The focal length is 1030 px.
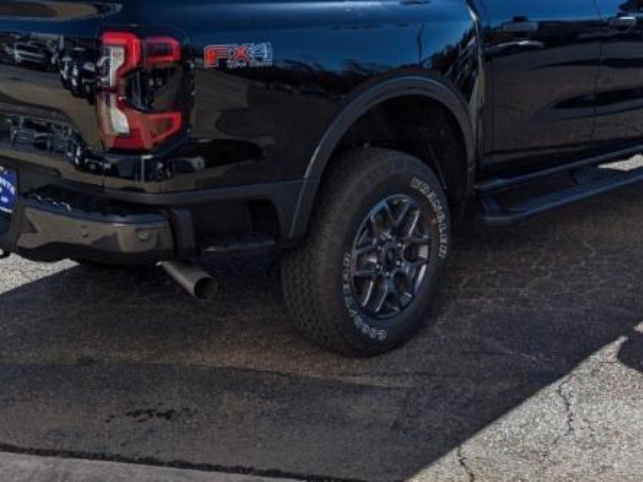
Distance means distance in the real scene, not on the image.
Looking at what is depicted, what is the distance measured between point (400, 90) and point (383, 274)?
743 millimetres

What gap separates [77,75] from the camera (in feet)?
11.0

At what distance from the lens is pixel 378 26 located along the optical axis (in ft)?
12.9

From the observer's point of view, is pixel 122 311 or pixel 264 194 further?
pixel 122 311

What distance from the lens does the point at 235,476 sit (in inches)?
132

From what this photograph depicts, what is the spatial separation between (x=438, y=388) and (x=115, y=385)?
123cm

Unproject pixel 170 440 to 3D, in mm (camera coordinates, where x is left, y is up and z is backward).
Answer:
(512, -669, -3620)

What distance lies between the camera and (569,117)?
5.16m

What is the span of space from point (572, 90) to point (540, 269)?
0.92 meters

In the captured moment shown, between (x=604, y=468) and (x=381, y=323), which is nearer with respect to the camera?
(x=604, y=468)

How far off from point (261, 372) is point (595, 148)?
2.38 meters

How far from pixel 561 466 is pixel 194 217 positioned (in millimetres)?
1440

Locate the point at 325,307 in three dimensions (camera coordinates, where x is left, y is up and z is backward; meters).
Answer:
(-0.01, -0.24, -3.93)

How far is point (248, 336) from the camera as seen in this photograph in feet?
14.8

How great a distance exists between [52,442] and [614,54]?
3.42 metres

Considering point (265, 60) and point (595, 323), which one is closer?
point (265, 60)

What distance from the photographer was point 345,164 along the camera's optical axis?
4.00 m

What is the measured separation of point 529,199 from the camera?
520cm

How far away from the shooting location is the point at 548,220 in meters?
6.14

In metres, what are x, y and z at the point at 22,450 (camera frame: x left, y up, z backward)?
(0.99, -0.69, -3.56)

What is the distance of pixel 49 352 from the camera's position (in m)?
4.36
